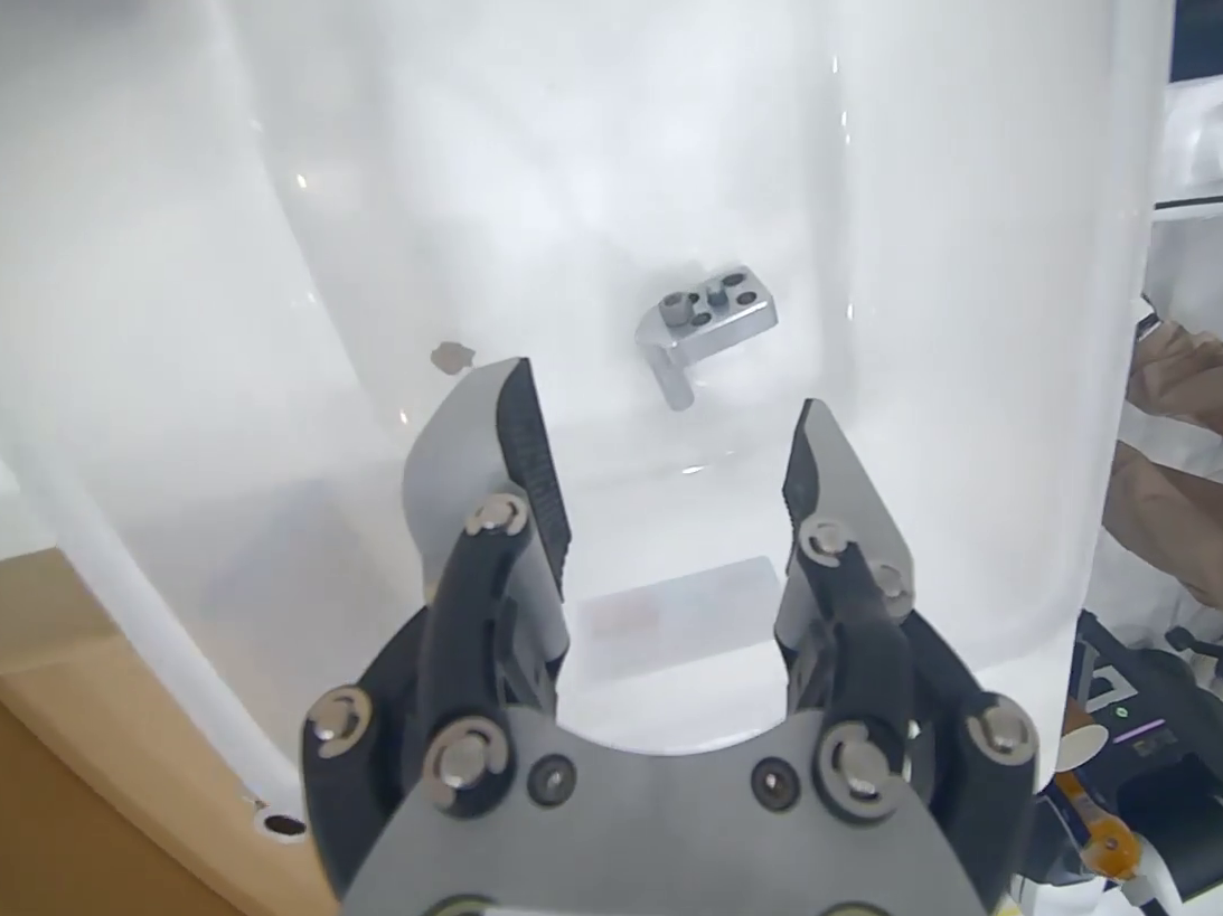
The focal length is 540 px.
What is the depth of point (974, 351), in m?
0.200
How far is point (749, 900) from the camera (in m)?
0.050
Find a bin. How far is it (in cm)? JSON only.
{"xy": [264, 186], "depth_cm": 14.8}
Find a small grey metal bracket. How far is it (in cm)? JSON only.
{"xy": [708, 327], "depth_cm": 15.8}
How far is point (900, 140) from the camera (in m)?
0.167
